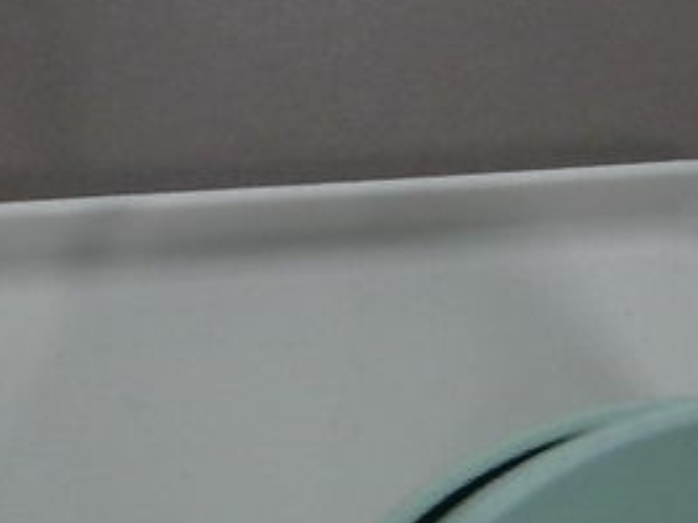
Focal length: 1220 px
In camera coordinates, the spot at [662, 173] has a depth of 24 cm.
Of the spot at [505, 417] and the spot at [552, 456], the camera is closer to the spot at [552, 456].
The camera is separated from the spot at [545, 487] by 18 cm.
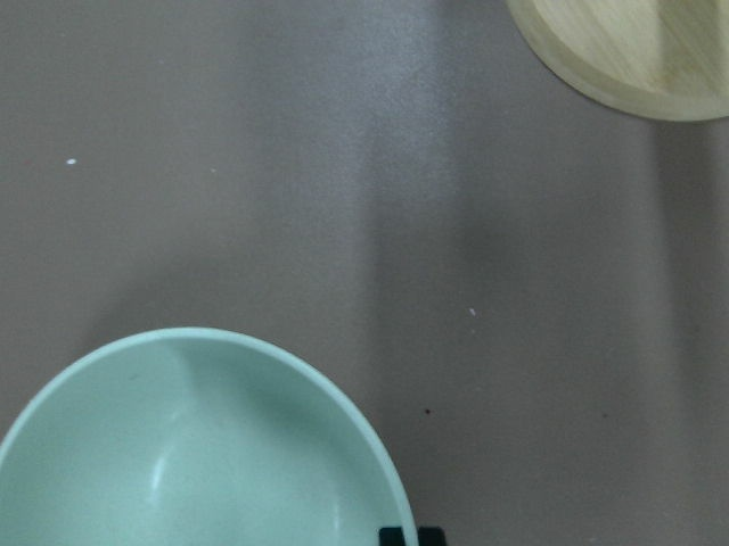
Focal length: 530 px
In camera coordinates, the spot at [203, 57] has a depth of 23 cm.
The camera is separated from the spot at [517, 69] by 23 cm.
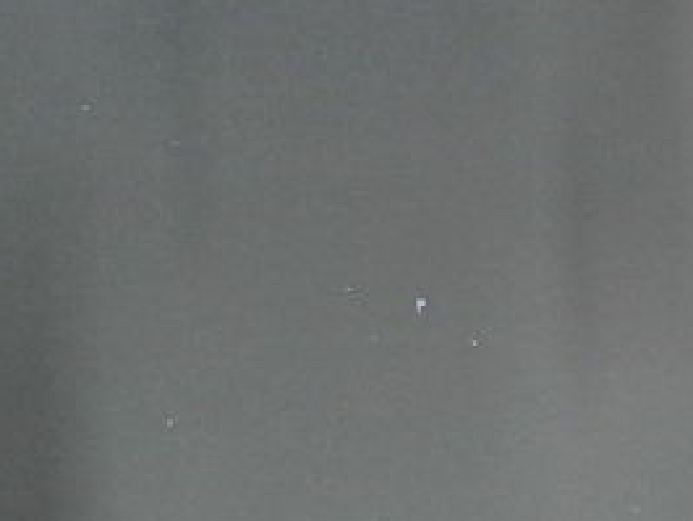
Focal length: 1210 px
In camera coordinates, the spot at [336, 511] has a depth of 32 cm.
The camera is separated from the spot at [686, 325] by 32 cm.
